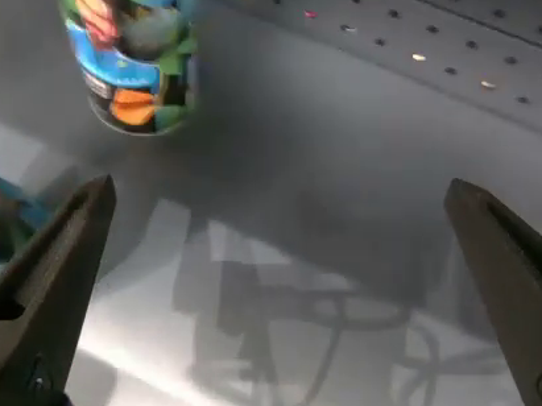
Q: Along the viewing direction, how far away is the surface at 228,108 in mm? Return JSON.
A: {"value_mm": 308}
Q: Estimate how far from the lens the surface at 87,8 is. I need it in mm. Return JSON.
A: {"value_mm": 185}
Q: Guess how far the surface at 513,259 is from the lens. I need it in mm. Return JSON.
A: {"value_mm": 96}
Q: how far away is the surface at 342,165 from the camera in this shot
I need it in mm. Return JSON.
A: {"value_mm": 306}
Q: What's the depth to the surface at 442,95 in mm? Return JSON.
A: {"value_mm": 315}
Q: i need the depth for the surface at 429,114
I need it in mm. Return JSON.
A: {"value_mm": 327}
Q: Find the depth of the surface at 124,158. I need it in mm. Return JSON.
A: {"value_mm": 284}
